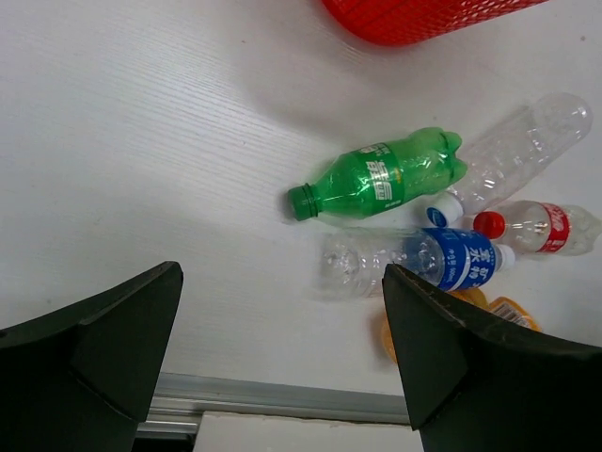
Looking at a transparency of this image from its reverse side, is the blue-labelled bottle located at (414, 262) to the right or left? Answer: left
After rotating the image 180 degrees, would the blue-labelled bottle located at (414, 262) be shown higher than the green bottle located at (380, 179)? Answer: yes
